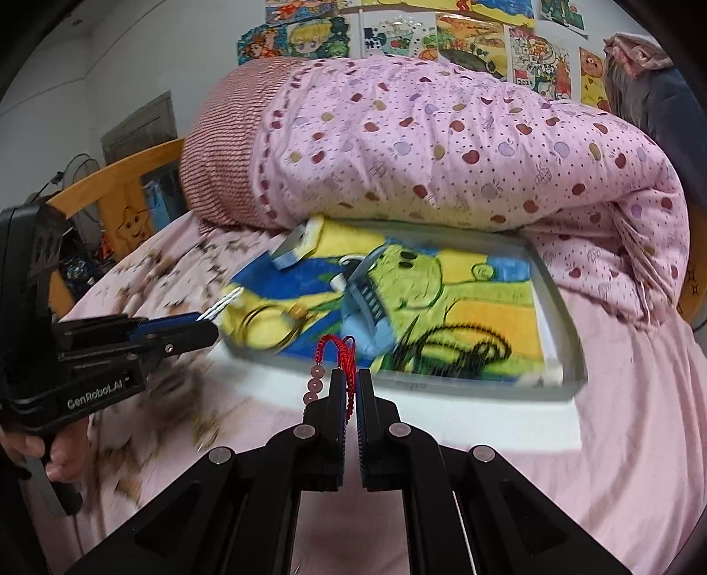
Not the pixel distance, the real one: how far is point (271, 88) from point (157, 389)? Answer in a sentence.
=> My estimate is 48.6 centimetres.
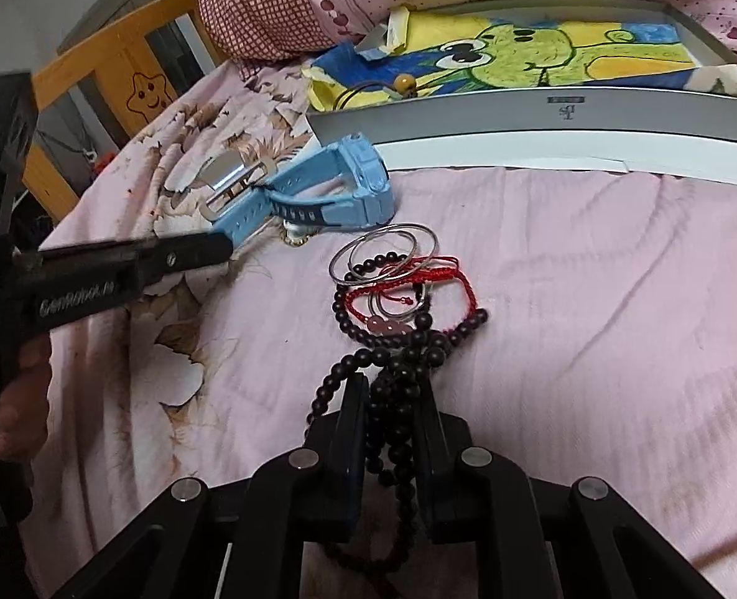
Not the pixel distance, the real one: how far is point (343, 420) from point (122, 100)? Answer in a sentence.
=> My estimate is 60.5 centimetres.
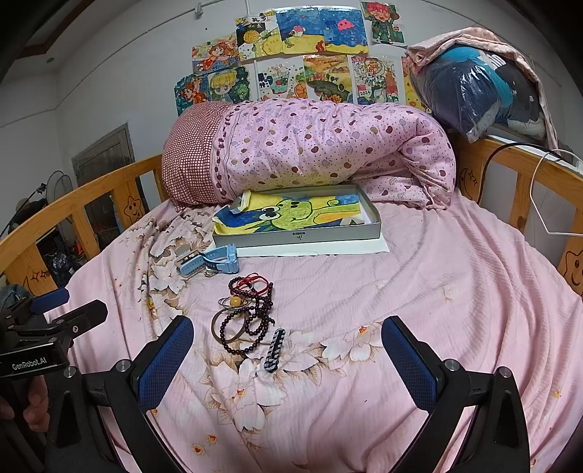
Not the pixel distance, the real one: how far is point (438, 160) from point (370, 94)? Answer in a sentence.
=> My estimate is 86.2 centimetres.
